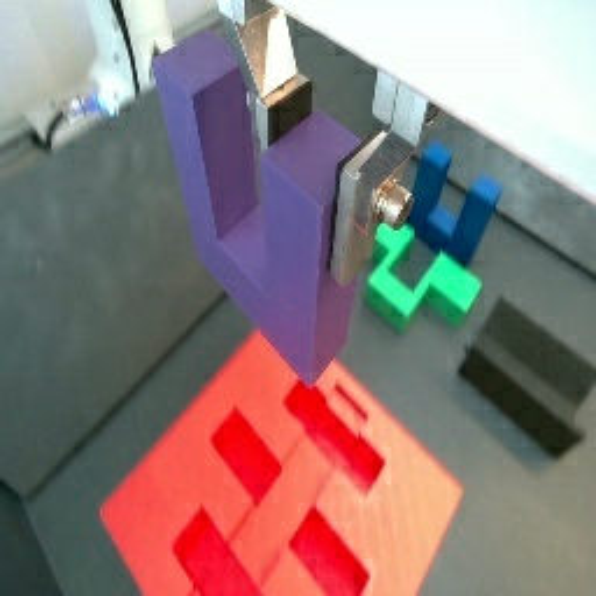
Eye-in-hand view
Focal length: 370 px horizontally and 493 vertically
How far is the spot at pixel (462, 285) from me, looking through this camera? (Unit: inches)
18.2 inches, roughly.

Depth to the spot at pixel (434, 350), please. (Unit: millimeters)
About 454 millimeters.

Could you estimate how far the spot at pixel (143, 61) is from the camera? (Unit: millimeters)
526 millimeters, roughly.

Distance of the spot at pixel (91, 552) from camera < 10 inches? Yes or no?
no

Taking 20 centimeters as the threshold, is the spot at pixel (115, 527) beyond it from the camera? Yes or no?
yes

